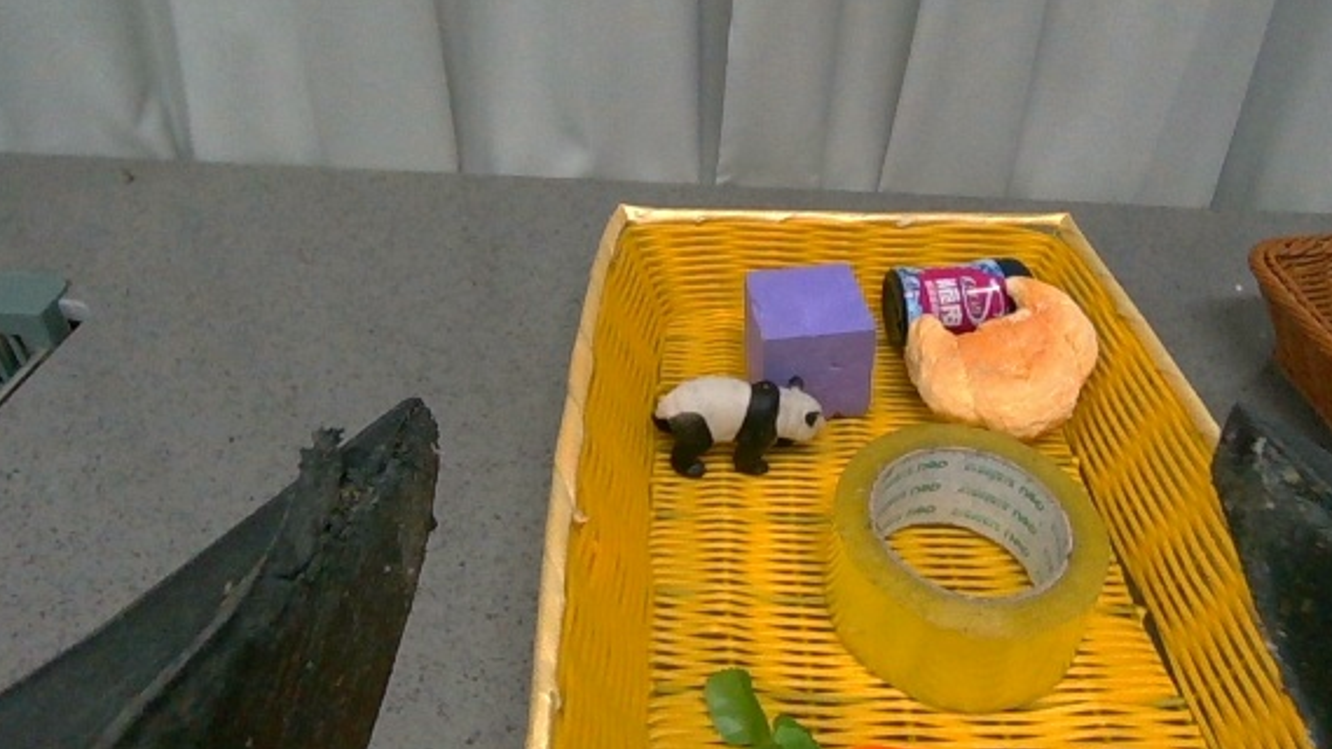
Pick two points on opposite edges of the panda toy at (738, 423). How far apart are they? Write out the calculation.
Actual size ≈ 4.4 cm
Edges: (738, 380), (738, 469)
Size in the image = 469 − 380 = 89 px
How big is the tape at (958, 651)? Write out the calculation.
Actual size ≈ 11.7 cm
Edges: (928, 703), (996, 433)
Size in the image = √((996 − 928)² + (703 − 433)²) = 278 px
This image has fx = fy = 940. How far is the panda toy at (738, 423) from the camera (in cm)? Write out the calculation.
Distance from the camera = focal length × actual size / size in the image = 940 × 4.4 / 89 = 46.5 cm
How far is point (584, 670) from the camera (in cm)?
31.4
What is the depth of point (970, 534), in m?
0.44
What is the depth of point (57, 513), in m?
0.42
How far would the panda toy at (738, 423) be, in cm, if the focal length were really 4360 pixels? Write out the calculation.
Distance from the camera = focal length × actual size / size in the image = 4360 × 4.4 / 89 = 215.6 cm
